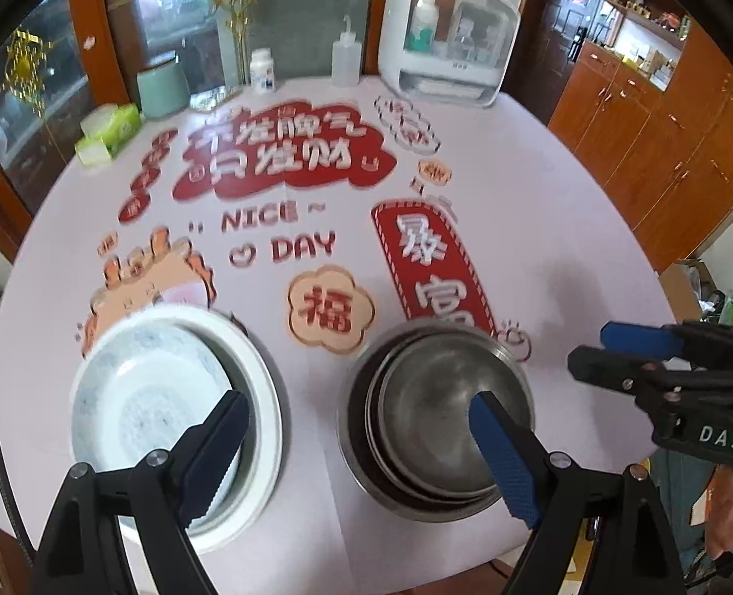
- measured depth of pixel (594,400): 267 mm.
- distance from camera to pixel (454,517): 163 mm.
- which farther pixel (523,91) or pixel (444,262): Pixel (523,91).
- nearest pick (pixel (206,486), pixel (385,389)): Pixel (206,486).
- pixel (320,130) camera range: 454 mm.
